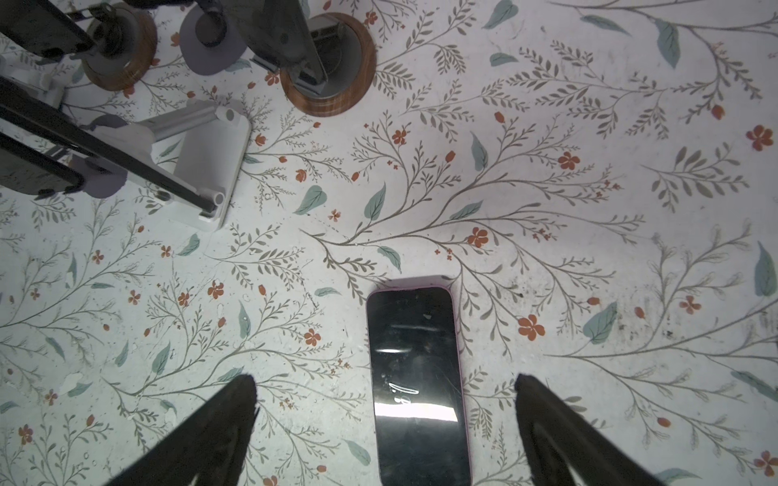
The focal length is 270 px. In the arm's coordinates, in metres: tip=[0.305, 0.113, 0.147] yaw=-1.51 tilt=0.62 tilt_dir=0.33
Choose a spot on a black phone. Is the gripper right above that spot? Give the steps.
Black phone: at (414, 351)
Spot straight below the gripper: (413, 325)
Offset right in the picture ≈ 0.000 m
Offset up in the picture ≈ -0.019 m
Picture right, in the arm's axes = (cos(yaw), sin(yaw)) = (cos(-1.51), sin(-1.51)) = (0.061, -0.998)
Picture up, in the arm's axes = (-sin(yaw), cos(yaw)) = (0.998, 0.061)
Move = offset right · picture right + offset up · picture up = 0.000 · (0.061, -0.998) + (-0.019) · (0.998, 0.061) = (-0.019, -0.001) m
Target = tip + move = (0.305, 0.113) + (-0.019, -0.001) = (0.286, 0.112) m
Distance to move = √((-0.019)² + (-0.001)²) = 0.019 m
Lined up (within 0.02 m)? 0.019 < 0.02, so yes
